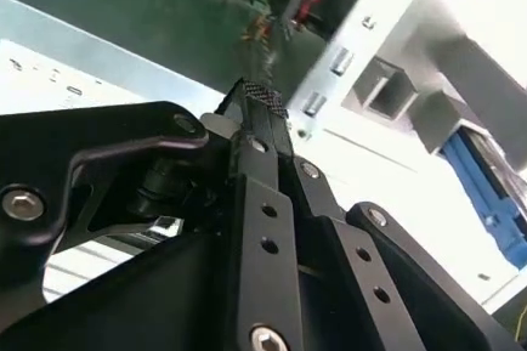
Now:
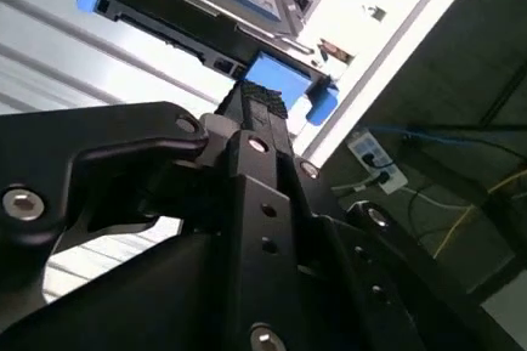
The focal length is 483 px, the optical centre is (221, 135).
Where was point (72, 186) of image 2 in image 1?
on the gripper
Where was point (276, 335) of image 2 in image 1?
on the gripper
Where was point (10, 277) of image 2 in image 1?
on the gripper
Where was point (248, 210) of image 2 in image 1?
on the gripper
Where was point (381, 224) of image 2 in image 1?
on the gripper
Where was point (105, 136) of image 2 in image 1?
on the gripper
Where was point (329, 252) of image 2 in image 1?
on the gripper
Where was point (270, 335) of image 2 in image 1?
on the gripper
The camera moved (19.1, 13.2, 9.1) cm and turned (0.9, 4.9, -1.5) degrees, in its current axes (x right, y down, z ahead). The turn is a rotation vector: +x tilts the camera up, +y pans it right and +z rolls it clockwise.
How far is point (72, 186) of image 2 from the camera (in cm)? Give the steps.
In image 1: it moves with the camera, so can't triangulate
Depth: about 8.5 cm
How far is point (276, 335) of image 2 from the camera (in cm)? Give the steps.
In image 1: it moves with the camera, so can't triangulate
Depth: about 6.8 cm
